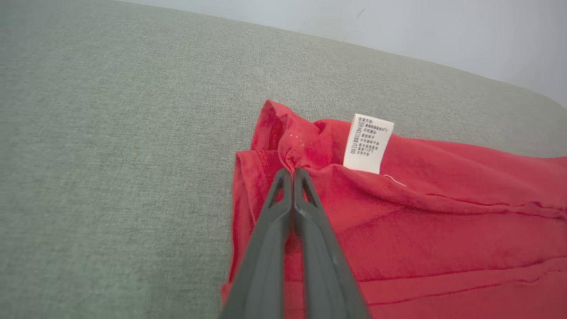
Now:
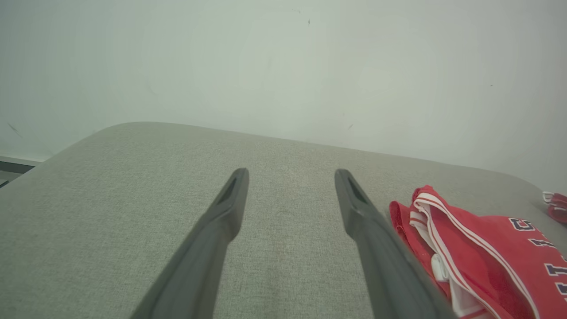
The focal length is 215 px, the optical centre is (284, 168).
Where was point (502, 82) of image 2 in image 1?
out of view
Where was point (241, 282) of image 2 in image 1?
[161, 312]
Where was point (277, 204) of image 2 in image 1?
[241, 142]
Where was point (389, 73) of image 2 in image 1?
out of view
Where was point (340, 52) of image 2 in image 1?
out of view
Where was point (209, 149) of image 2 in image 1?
[125, 36]
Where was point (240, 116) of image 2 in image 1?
out of view
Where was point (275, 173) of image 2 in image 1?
[240, 81]
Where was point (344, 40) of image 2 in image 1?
out of view
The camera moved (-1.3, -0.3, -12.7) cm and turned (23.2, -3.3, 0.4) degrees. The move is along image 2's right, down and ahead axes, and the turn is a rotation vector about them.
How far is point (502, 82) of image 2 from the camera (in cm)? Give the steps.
In image 1: out of view, so can't triangulate
Estimated depth ≈ 60.2 cm
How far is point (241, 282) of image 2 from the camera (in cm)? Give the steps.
In image 1: (161, 312)
Lens distortion: too large to triangulate
Estimated depth ≈ 19.1 cm
